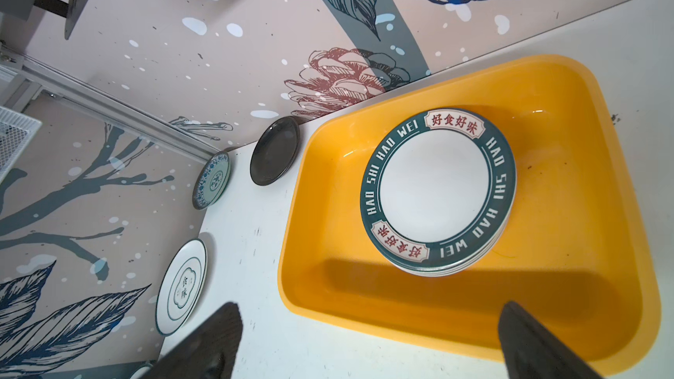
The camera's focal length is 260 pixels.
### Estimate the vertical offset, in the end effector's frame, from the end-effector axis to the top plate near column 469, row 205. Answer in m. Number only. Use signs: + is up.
-0.072

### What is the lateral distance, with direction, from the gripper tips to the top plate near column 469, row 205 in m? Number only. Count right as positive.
0.106

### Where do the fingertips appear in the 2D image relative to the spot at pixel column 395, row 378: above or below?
above

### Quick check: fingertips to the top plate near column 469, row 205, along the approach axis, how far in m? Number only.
0.165

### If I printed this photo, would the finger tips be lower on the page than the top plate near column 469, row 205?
yes

